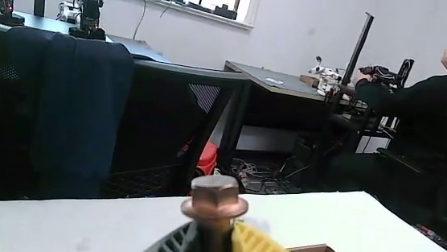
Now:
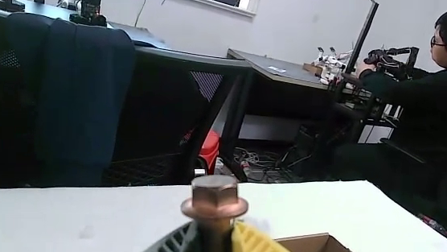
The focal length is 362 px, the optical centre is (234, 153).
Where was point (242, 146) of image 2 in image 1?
[240, 157]
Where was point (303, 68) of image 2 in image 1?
[300, 79]
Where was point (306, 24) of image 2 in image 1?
[303, 36]
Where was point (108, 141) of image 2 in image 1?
[106, 153]
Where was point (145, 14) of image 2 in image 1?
[143, 26]
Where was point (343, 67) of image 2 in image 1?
[339, 78]
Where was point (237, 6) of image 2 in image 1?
[234, 19]
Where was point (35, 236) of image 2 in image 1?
[33, 248]
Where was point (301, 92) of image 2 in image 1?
[298, 104]
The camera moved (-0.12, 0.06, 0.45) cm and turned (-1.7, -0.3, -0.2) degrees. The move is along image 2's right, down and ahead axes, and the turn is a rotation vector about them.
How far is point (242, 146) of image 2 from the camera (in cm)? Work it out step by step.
Same point in image 1: (240, 157)
Lens distortion: small
Corrected for the turn = (240, 157) rotated by (1.7, 0.3, 0.2) degrees = (242, 146)
Parallax in x = 242 - 242 = 0 px, too small to triangulate
Depth ≈ 295.0 cm
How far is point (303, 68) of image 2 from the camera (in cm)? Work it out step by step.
Same point in image 1: (300, 79)
Lens distortion: small
Corrected for the turn = (300, 79) rotated by (1.7, 0.3, 0.2) degrees = (303, 68)
Parallax in x = 303 - 303 = 0 px, too small to triangulate
Depth ≈ 300.0 cm
